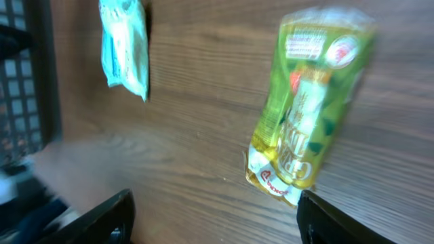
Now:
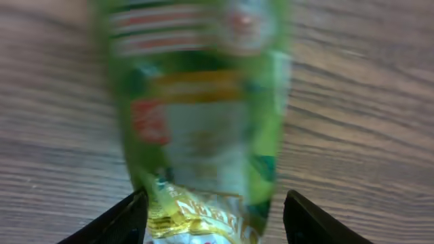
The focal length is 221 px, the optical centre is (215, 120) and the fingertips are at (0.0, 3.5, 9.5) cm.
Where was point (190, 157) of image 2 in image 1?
[297, 106]
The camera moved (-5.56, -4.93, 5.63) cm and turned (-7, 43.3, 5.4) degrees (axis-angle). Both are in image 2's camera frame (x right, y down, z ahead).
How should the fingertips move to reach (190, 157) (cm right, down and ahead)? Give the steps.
Match in image 1: (297, 106)
Lens distortion: small
Without the rotation = (297, 106) rotated by (7, -43.3, -5.4) degrees = (118, 77)
Disparity in y = 77 - 157 = -80 px
Pixels from centre = 77 - 120 = -43 px
Depth = (focal length × move down - pixels from centre × move ahead) / disparity = (221 × (-4.93) - (-43) × 5.63) / (-80) = (-1089.53 - (-242.09)) / (-80) = -847.44 / (-80) = 10.6 cm
Right of the camera = (x - centre x) × depth / focal length = (190 - 215) × 10.6 / 221 = -1.2 cm
Down from the camera = (y - centre y) × depth / focal length = (157 - 120) × 10.6 / 221 = 1.8 cm
From the fingertips = (right, down, depth) - fingertips = (-1.2, 1.8, 10.6) - (0.0, 3.5, 9.5) = (-1.2, -1.7, 1.1) cm
Would closing now pinch that exact spot? no
